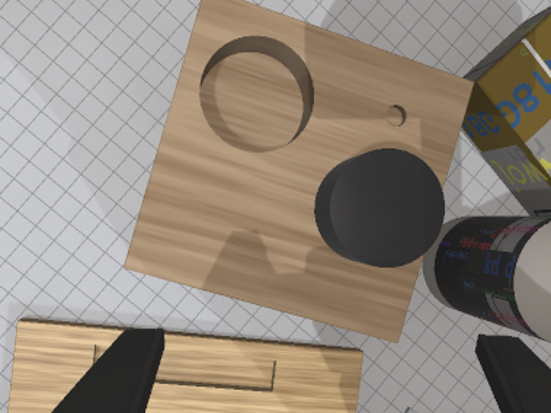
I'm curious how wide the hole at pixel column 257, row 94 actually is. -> 1.8 inches
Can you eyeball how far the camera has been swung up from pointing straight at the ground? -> 8 degrees
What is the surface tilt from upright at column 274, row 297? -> 90 degrees
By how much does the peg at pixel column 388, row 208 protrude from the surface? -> 1.1 inches
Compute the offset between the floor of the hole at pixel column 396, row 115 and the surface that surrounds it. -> 0.2 inches
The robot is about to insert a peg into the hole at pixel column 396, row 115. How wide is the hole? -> 0.3 inches
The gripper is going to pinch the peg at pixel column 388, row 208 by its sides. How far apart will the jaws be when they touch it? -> 1.7 inches
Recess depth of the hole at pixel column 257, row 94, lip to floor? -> 1.0 inches
